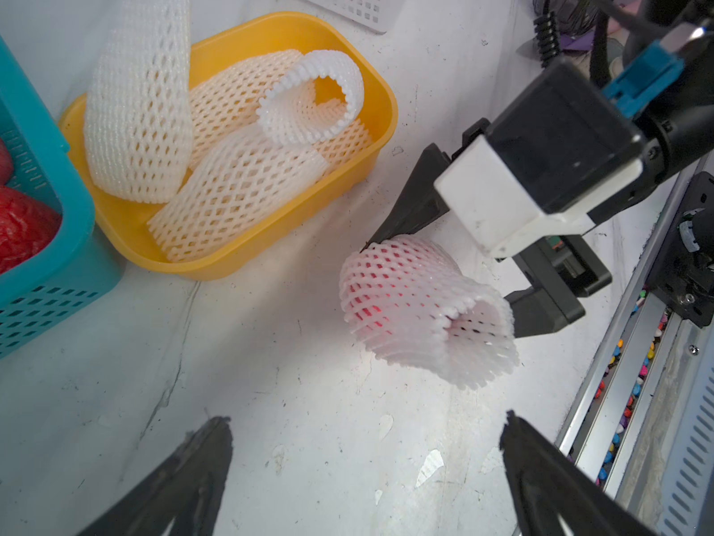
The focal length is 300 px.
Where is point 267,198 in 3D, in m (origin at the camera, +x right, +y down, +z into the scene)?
(-0.063, -0.046, 0.215)

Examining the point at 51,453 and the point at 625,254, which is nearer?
the point at 51,453

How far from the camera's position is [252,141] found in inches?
8.18

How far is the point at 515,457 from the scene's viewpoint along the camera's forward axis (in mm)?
89

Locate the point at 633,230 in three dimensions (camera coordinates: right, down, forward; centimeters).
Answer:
(32.6, -4.1, 33.7)

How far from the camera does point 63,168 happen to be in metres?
0.173

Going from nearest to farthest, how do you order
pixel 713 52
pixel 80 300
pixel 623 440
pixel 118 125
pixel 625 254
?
pixel 713 52
pixel 118 125
pixel 80 300
pixel 623 440
pixel 625 254

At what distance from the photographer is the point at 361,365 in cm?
26.0

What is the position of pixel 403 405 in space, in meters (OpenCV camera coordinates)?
(0.040, 0.108, 0.254)

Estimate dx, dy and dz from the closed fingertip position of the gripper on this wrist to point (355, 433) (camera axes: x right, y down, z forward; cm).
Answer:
(-0.5, 7.5, 14.9)

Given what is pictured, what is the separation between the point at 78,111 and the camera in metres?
0.231

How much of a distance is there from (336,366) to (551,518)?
0.193 m

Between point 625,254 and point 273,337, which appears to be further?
point 625,254

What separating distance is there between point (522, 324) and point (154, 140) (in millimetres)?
257

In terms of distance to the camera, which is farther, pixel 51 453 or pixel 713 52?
pixel 51 453

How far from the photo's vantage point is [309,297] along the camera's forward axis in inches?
10.72

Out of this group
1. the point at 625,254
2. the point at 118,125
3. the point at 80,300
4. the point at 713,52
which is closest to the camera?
the point at 713,52

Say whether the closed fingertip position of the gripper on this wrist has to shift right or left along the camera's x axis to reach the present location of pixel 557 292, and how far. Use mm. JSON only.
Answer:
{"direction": "right", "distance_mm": 94}

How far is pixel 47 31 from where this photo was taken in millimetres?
325

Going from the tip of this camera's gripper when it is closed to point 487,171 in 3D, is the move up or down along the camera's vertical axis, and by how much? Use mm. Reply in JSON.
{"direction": "up", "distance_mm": 85}

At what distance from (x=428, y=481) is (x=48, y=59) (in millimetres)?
516

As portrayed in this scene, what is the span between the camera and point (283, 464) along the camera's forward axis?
0.233m

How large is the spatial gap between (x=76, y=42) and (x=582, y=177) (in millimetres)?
472

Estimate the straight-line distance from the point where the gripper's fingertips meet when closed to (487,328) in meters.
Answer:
0.081

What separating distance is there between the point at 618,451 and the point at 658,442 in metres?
0.042

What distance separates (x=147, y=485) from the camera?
2.71 inches

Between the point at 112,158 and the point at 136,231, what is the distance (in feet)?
0.157
